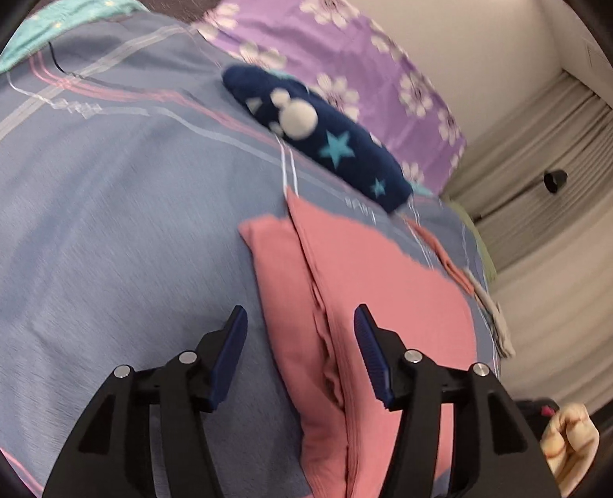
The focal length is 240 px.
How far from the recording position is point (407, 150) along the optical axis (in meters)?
1.07

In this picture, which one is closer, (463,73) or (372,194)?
(372,194)

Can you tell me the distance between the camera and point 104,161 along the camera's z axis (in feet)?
0.37

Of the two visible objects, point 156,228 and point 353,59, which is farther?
point 353,59

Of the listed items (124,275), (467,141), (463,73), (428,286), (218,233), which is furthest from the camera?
(467,141)

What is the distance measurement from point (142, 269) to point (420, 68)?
1.41 m

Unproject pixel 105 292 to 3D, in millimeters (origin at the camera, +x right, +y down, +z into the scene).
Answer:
(-94, 20, 84)

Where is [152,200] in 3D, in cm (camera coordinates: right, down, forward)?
(-9.4, -3.0, 12.6)

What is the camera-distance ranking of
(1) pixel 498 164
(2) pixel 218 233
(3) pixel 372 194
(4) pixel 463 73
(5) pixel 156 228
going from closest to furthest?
1. (5) pixel 156 228
2. (2) pixel 218 233
3. (3) pixel 372 194
4. (4) pixel 463 73
5. (1) pixel 498 164

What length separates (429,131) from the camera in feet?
3.46

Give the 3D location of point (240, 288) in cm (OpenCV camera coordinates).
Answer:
(-3.8, 2.3, 13.5)

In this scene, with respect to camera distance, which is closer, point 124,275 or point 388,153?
point 124,275

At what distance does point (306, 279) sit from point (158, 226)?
0.322 ft

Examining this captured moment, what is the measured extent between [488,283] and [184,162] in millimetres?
1481

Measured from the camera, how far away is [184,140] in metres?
0.17

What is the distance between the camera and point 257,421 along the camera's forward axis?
96 mm

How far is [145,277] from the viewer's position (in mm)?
101

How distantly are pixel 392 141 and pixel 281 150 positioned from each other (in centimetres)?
94.3

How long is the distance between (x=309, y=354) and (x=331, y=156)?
0.33m

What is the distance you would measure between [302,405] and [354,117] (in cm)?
101.9

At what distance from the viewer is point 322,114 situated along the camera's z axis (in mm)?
356

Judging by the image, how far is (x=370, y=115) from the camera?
0.91 m

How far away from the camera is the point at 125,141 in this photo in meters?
0.13
